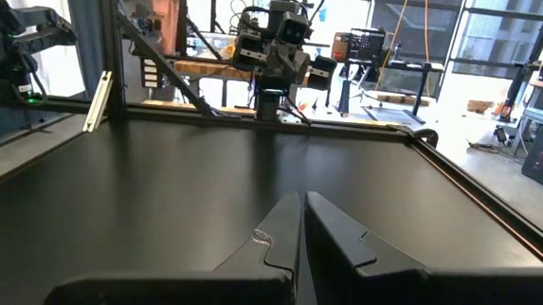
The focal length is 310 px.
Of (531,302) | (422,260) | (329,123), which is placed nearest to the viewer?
(531,302)

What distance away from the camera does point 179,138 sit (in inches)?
24.86

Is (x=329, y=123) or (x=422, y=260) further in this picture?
(x=329, y=123)

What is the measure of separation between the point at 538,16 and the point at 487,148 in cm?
168.1

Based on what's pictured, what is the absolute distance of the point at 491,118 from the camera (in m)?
3.53

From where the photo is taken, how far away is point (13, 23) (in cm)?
56.3

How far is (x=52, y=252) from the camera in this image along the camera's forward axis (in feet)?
1.04

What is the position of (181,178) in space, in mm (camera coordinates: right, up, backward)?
(-140, -41, -480)

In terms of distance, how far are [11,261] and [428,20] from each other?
13.264ft

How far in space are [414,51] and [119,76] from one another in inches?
141.32

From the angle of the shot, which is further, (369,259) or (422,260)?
(422,260)

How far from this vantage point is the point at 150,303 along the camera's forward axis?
0.110 ft

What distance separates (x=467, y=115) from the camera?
364.2cm

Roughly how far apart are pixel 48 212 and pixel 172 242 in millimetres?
165

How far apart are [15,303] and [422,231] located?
44.5cm

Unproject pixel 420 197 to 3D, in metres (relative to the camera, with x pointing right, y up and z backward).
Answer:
(0.243, -0.074, -0.494)

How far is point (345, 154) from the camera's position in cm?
63.6

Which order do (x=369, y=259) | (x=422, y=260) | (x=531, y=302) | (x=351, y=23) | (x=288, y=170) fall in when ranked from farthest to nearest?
(x=351, y=23), (x=288, y=170), (x=422, y=260), (x=369, y=259), (x=531, y=302)

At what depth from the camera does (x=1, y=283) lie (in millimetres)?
277

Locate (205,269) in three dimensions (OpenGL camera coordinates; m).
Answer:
(-0.068, -0.120, -0.312)

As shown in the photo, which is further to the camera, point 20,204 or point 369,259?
point 20,204

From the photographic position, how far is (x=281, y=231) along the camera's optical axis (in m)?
0.07

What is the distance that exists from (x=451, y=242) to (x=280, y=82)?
47.4cm
